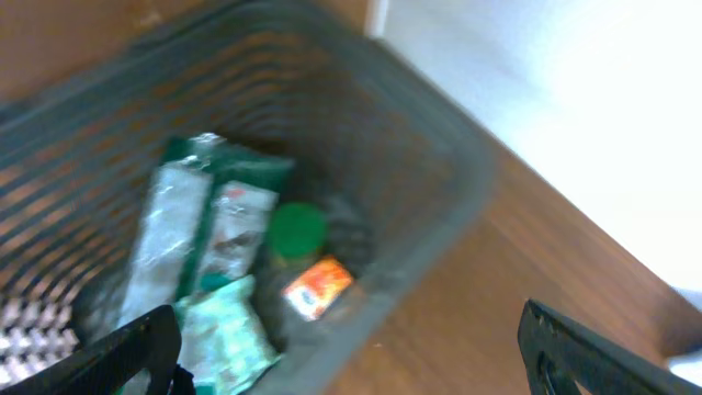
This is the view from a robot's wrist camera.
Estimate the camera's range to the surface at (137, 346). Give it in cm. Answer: Close to 7.6 centimeters.
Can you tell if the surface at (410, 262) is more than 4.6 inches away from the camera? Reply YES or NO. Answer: YES
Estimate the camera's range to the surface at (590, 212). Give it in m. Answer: 0.615 meters from the camera.
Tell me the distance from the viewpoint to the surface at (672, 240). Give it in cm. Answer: I'd estimate 54.0 centimeters.
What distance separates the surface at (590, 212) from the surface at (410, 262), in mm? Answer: Roughly 532 millimeters.
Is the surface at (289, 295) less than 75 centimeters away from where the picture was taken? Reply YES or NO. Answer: YES
